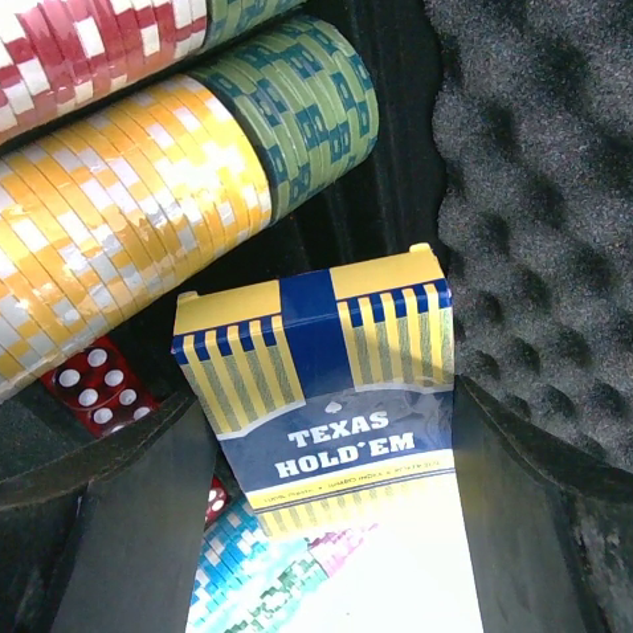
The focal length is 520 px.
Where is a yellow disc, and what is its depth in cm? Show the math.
Position in the image: (13, 168)
Endpoints: (8, 154), (115, 324)
Apparent span = sqrt((115 - 8)**2 + (324 - 154)**2) = 201 px
Physical span ~ 3.7 cm
Distance = focal length * physical span / apparent span = 520 * 3.7 / 201 = 9.6 cm
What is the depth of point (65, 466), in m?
0.085
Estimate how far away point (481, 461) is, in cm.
10.8
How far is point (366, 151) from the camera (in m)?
0.137
